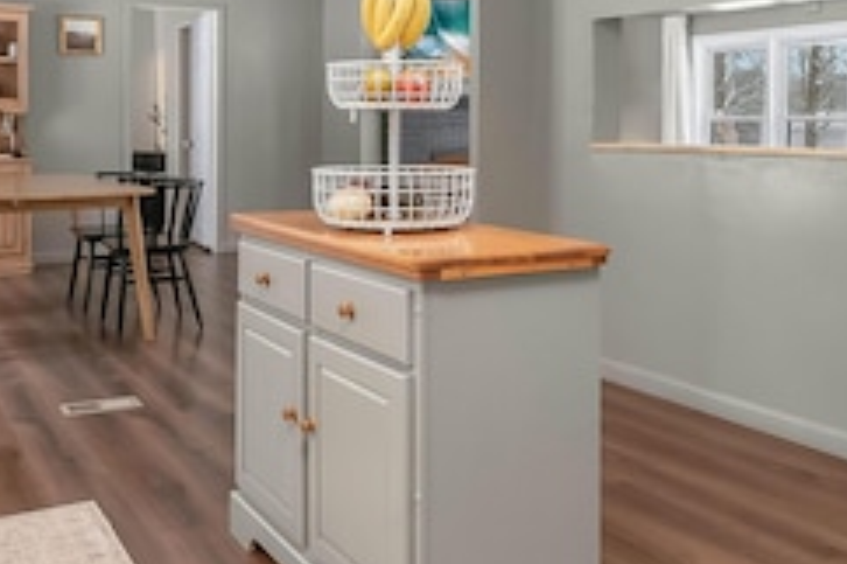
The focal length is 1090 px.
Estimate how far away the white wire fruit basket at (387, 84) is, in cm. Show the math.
Opposite edges: (325, 85), (466, 83)
Real span ≈ 28.0 cm
Span in pixels = √((466 − 325)² + (85 − 83)²) = 141 px
Depth = focal length × real span / span in pixels = 1090 × 28.0 / 141 = 216.5 cm
